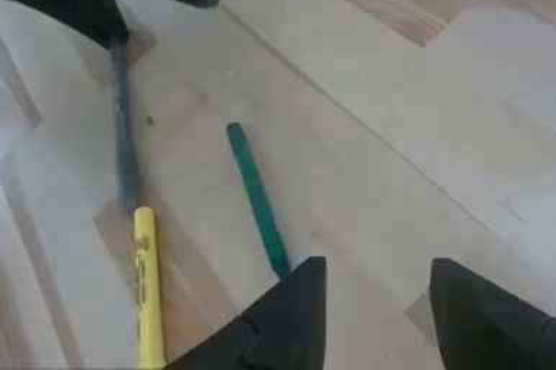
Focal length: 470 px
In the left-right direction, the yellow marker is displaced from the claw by 10 centimeters left.
